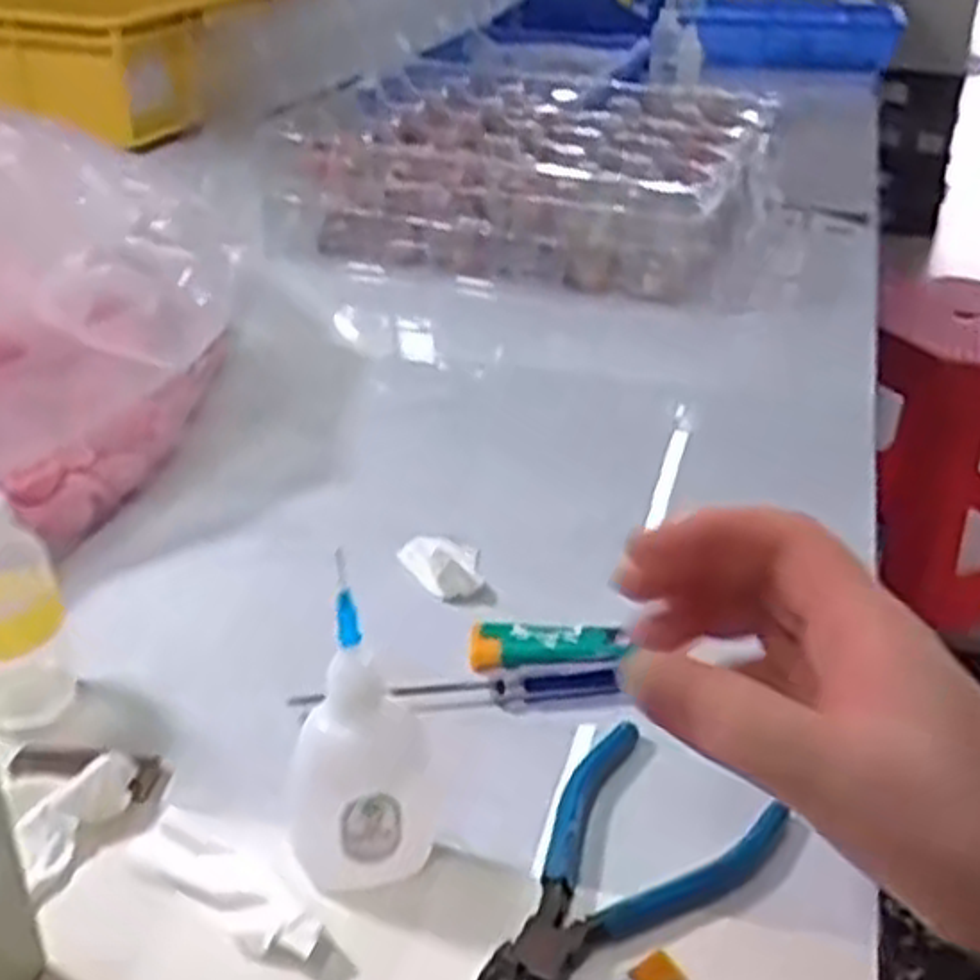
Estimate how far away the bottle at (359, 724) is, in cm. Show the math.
Opposite edges: (339, 548), (339, 894)
Actual size ≈ 10.4 cm
Apparent size = 894 − 548 = 346 px
Focal length ≈ 1170 px
Distance = focal length × actual size / apparent size = 1170 × 10.4 / 346 = 35.2 cm
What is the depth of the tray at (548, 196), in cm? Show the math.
Opposite edges: (257, 156), (772, 200)
Actual size ≈ 41.1 cm
Apparent size = √((772 − 257)² + (200 − 156)²) = 517 px
Distance = focal length × actual size / apparent size = 1170 × 41.1 / 517 = 93.0 cm
